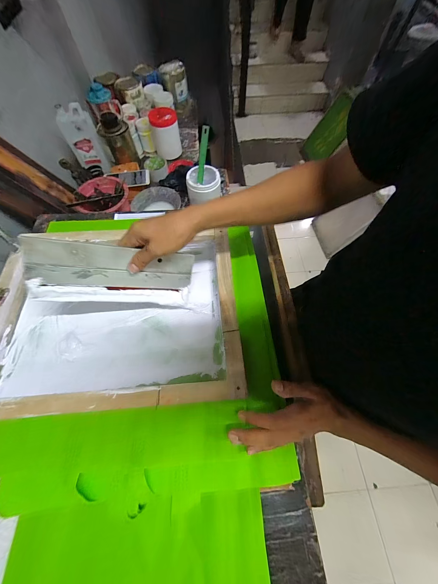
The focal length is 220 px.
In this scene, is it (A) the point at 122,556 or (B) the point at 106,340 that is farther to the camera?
(A) the point at 122,556

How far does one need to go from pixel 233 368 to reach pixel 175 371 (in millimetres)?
110

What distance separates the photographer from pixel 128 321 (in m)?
0.433

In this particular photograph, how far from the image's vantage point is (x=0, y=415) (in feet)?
1.068

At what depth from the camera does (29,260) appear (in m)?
0.304

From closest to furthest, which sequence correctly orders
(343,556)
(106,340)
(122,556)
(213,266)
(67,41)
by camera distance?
(106,340)
(213,266)
(122,556)
(67,41)
(343,556)

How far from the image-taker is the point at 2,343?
1.315ft

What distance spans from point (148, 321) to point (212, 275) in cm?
16.5

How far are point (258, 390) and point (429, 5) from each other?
2.357 metres

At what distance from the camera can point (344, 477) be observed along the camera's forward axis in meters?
1.112

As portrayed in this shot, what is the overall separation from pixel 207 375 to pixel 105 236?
1.201 feet

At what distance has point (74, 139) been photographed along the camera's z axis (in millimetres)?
742

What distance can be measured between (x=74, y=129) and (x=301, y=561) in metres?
1.236

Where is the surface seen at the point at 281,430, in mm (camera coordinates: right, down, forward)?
(84, 186, 297)

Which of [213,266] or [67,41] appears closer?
[213,266]

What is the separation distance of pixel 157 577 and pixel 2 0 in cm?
162.2

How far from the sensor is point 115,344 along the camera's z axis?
0.413 m

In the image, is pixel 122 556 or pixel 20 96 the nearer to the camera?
pixel 122 556

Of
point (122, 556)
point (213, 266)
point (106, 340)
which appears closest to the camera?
point (106, 340)

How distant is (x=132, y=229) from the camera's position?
0.322 meters

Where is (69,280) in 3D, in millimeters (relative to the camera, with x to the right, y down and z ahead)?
(-227, -17, 335)

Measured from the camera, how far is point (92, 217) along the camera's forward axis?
1.860 ft

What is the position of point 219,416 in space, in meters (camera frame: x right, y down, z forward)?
(0.001, 0.207, 0.364)
